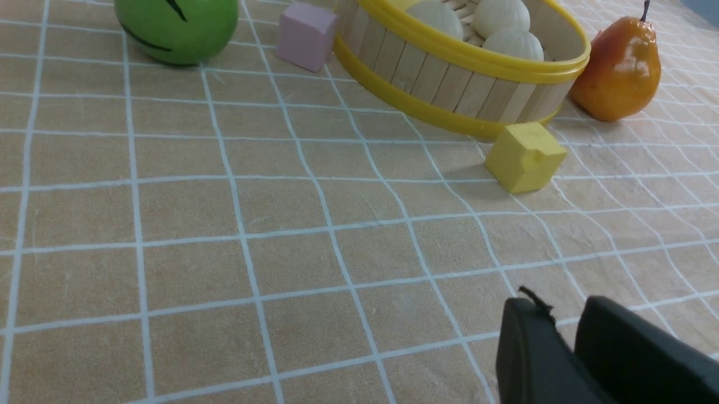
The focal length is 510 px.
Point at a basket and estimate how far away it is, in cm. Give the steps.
Pixel: (468, 88)
Endpoints: (345, 69), (583, 69)
Span in pixels = 583 - 345 = 238 px
Physical span ≈ 18.2 cm
Distance = focal length * physical span / span in pixels = 510 * 18.2 / 238 = 39.0 cm
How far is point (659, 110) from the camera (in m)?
0.526
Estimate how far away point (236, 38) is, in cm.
38.7
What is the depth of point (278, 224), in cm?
27.1
